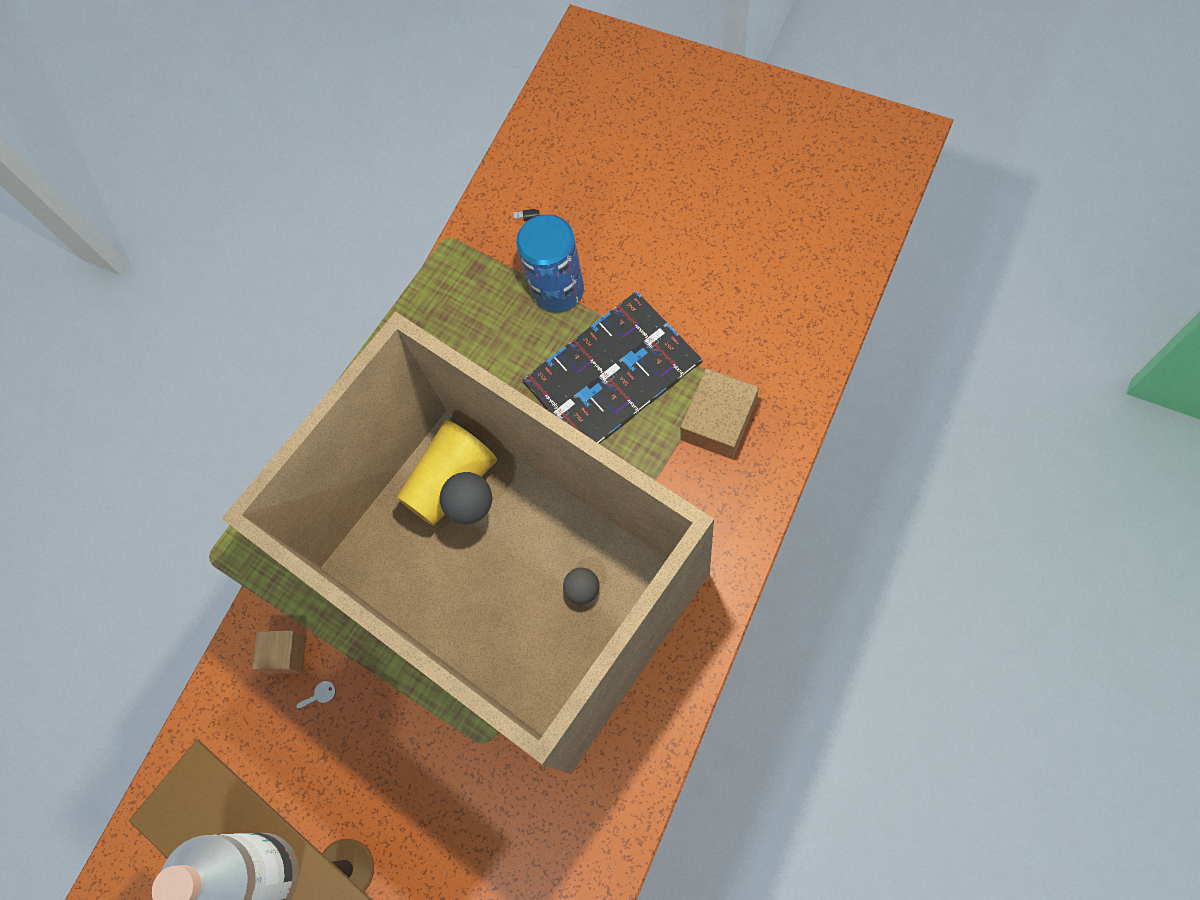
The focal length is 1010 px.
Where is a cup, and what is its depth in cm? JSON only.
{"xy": [441, 466], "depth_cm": 111.1}
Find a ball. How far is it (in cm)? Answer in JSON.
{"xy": [465, 498], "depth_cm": 106.8}
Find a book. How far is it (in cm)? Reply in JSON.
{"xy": [613, 369], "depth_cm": 120.1}
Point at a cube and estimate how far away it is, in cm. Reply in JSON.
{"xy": [279, 652], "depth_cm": 108.9}
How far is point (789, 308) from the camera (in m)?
1.221
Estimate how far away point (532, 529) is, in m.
1.150
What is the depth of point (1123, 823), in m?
1.801
